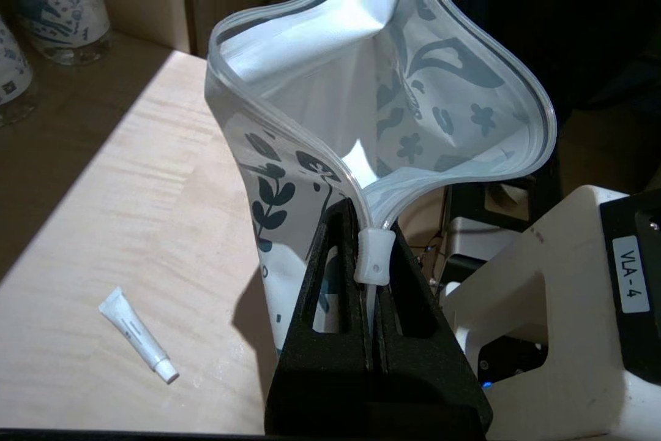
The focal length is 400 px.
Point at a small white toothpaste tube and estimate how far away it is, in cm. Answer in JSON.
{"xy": [138, 335], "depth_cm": 26.2}
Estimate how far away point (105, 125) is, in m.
0.339
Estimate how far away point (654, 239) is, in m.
0.189
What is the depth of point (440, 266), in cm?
46.0
